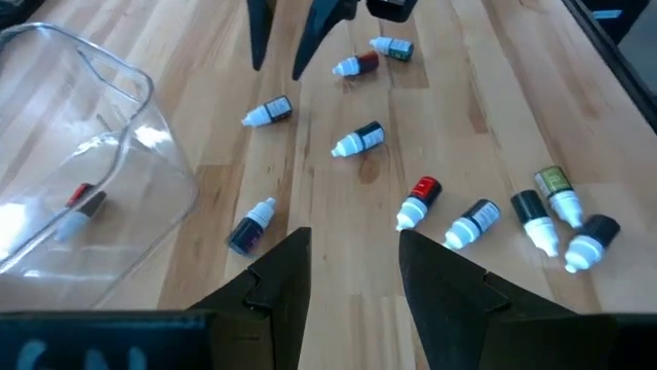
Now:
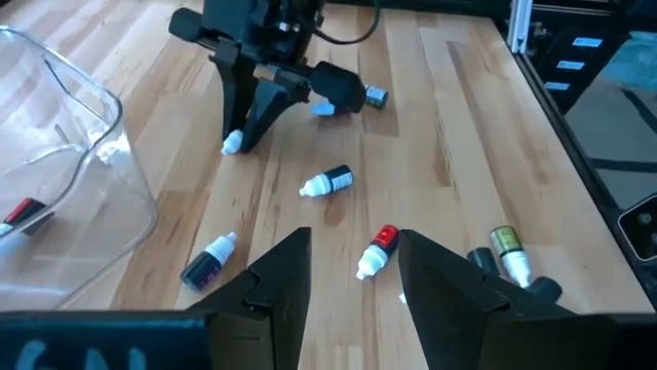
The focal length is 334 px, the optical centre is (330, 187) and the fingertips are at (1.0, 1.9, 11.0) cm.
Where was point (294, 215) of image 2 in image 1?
[328, 175]
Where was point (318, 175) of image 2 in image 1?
[349, 134]
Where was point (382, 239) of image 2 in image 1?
[420, 191]
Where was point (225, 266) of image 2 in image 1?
[266, 230]
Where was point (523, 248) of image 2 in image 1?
[572, 187]
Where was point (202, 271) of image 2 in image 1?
[245, 237]
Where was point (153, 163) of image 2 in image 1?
[189, 141]
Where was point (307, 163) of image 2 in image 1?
[337, 125]
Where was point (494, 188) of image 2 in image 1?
[537, 129]
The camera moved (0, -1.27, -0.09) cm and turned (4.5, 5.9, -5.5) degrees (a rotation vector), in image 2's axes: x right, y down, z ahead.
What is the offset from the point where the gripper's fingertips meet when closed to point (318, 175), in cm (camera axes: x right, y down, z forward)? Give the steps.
In image 1: (349, 134)
Lens distortion: small
Corrected for the turn = (349, 134) rotated by (-4.5, -5.9, 5.5) degrees = (318, 161)
Parallax in y = 161 − 175 = -14 px
Pixels from centre = 161 − 187 = -26 px
Depth = (focal length × move down − pixels from centre × move ahead) / parallax = (334 × (-1.27) − (-26) × (-0.09)) / (-14) = (-424.18 − 2.34) / (-14) = -426.52 / (-14) = 30.5 cm
Right of the camera = (x − centre x) × depth / focal length = (318 − 330) × 30.5 / 334 = -1.1 cm
Down from the camera = (y − centre y) × depth / focal length = (175 − 187) × 30.5 / 334 = -1.1 cm
Offset = (right, down, depth) − fingertips = (-1.1, -1.1, 30.5) − (1.0, 1.9, 11.0) = (-2.1, -3.0, 19.5) cm
Between the fingers? no
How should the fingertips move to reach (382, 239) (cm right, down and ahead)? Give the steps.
In image 1: (420, 191)
Lens distortion: small, but the shift is too small to rely on once the turn is undone
Depth ≈ 25.7 cm
Right of the camera = (x − centre x) × depth / focal length = (382 − 330) × 25.7 / 334 = 4.0 cm
Down from the camera = (y − centre y) × depth / focal length = (239 − 187) × 25.7 / 334 = 4.0 cm
Offset = (right, down, depth) − fingertips = (4.0, 4.0, 25.7) − (1.0, 1.9, 11.0) = (3.0, 2.1, 14.7) cm
Between the fingers? no
